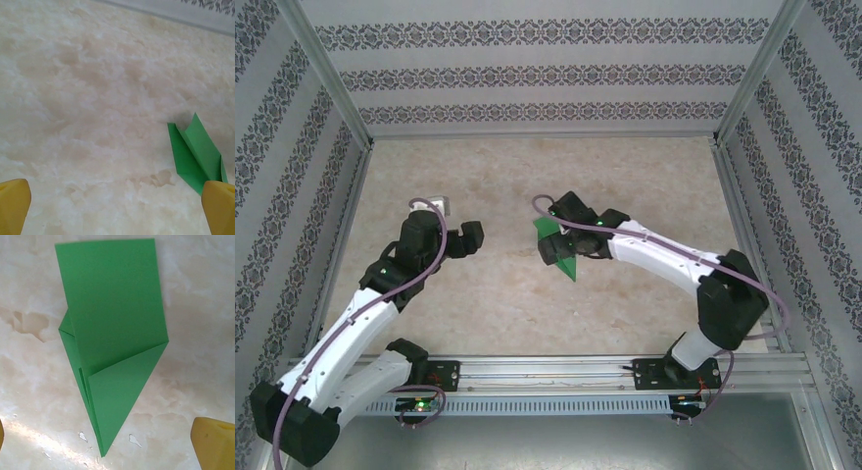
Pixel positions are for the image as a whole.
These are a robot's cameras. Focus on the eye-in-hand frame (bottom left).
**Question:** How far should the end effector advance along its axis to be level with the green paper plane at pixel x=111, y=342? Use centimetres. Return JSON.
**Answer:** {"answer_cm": 9.1}

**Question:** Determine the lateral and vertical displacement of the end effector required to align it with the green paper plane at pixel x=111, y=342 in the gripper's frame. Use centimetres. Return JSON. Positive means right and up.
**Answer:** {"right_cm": 1.3, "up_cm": 0.7}

